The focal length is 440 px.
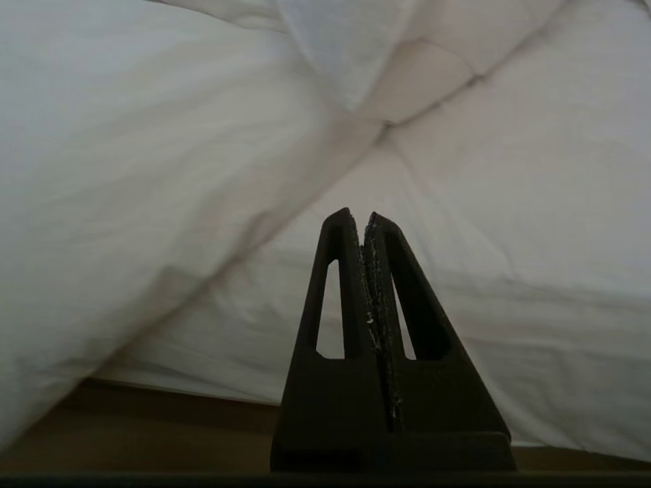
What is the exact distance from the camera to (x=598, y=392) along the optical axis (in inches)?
14.66

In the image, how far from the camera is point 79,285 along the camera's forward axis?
1.083 ft

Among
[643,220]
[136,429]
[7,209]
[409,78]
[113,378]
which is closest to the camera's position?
[7,209]

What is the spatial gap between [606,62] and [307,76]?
0.44m

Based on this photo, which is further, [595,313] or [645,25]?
[645,25]

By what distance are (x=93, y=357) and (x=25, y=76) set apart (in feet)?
0.77

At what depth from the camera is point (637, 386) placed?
0.36m

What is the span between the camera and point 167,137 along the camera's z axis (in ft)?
1.11

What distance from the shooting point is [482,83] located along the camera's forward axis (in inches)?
20.29

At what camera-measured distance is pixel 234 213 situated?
0.35 m

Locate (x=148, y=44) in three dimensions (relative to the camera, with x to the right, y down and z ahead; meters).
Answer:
(-0.148, -0.167, 0.365)

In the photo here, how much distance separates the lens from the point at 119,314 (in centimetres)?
34.6

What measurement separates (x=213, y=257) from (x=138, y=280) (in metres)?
0.06

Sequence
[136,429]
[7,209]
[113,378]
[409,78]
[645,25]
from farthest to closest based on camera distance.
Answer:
[136,429]
[645,25]
[113,378]
[409,78]
[7,209]

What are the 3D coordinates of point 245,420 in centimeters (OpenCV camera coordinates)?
(-14.9, 33.0, 81.7)

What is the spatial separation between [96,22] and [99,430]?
0.73m

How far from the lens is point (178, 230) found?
33.7 cm

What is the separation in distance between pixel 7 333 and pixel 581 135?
0.55 metres

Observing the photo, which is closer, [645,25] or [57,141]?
[57,141]

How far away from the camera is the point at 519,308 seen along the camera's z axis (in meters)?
0.35

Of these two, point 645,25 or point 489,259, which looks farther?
point 645,25

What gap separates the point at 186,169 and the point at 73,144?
0.08m

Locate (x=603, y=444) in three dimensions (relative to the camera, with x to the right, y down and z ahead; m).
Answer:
(0.276, 0.199, 0.424)
